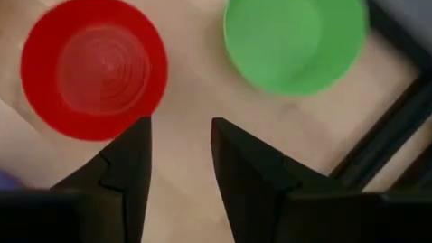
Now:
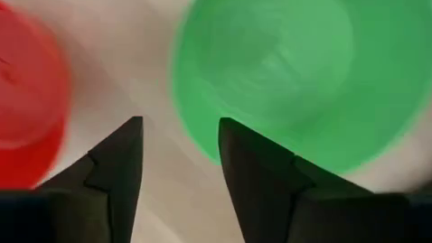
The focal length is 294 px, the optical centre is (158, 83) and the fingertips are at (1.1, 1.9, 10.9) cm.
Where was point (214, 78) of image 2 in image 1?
[243, 48]
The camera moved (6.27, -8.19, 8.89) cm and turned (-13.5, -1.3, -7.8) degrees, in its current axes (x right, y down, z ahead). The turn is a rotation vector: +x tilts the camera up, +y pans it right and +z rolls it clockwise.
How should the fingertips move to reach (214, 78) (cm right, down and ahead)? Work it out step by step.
Match in image 1: (243, 48)
Lens distortion: small
Without the rotation = (243, 48) rotated by (13.5, 1.3, 7.8) degrees = (264, -13)
Parallax in y = -13 - 78 = -91 px
Pixels from centre = -13 - 83 = -96 px
Depth = (focal length * move down - pixels from centre * move ahead) / parallax = (294 * (-8.19) - (-96) * 8.89) / (-91) = (-2407.86 - (-853.44)) / (-91) = -1554.42 / (-91) = 17.1 cm
Right of the camera = (x - centre x) * depth / focal length = (214 - 158) * 17.1 / 294 = 3.3 cm
Down from the camera = (y - centre y) * depth / focal length = (78 - 83) * 17.1 / 294 = -0.3 cm
From the fingertips = (right, down, depth) - fingertips = (3.3, -0.3, 17.1) - (1.1, 1.9, 10.9) = (2.2, -2.2, 6.2) cm
Between the fingers? no
